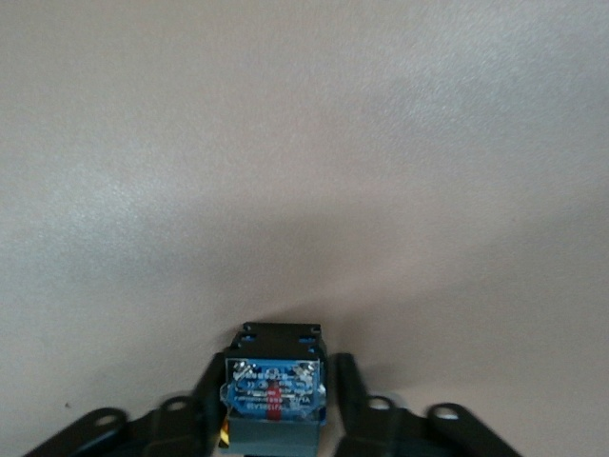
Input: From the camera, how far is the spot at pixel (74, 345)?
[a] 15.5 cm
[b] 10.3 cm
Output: [a]
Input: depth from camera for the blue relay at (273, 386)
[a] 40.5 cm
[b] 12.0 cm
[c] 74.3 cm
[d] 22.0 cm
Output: [b]
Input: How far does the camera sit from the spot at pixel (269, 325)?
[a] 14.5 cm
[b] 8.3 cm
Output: [a]
